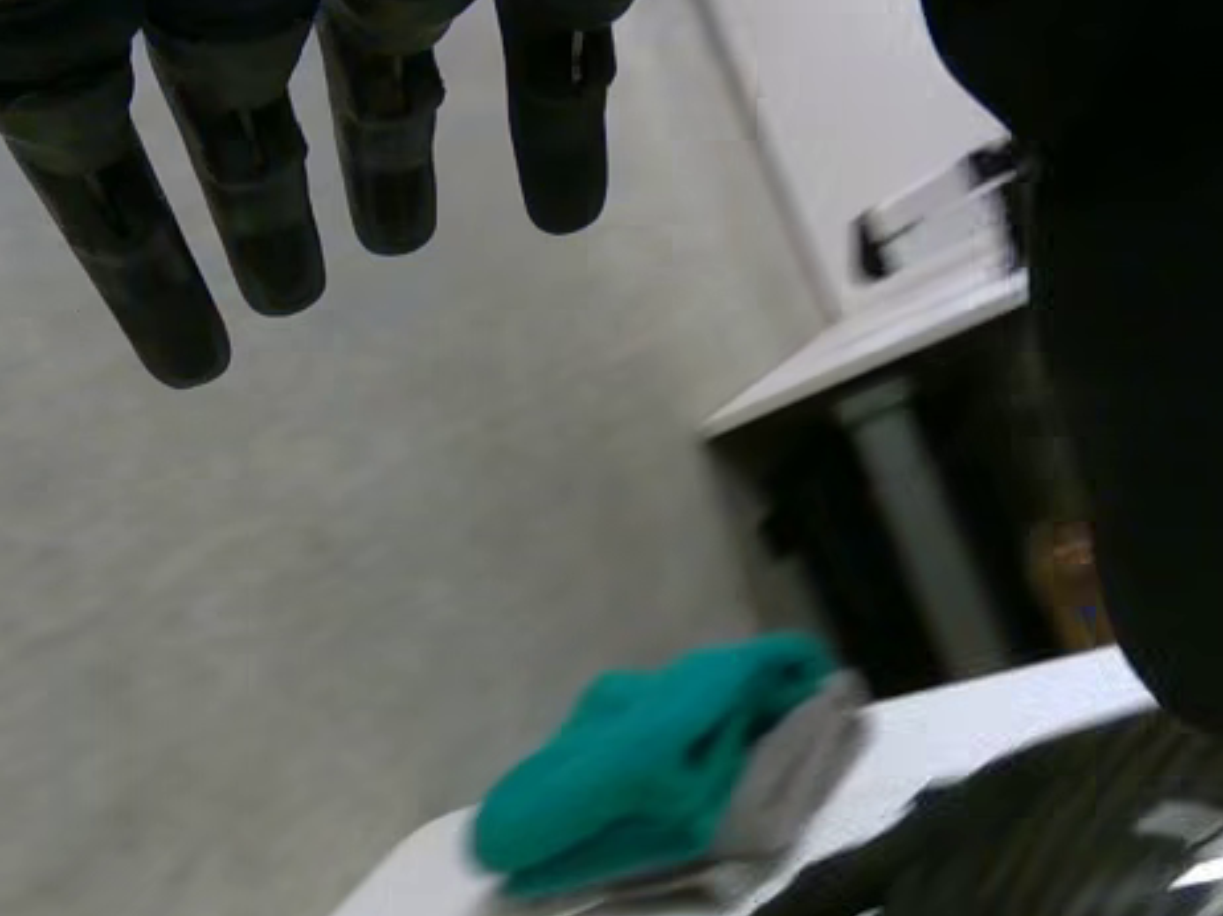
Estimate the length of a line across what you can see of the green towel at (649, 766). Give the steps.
Real span ≈ 22.0 cm
Edges: (527, 896), (774, 635)
Span in pixels = √((774 − 527)² + (896 − 635)²) = 359 px
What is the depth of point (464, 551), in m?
1.138
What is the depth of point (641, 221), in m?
1.790
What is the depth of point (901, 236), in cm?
184.0
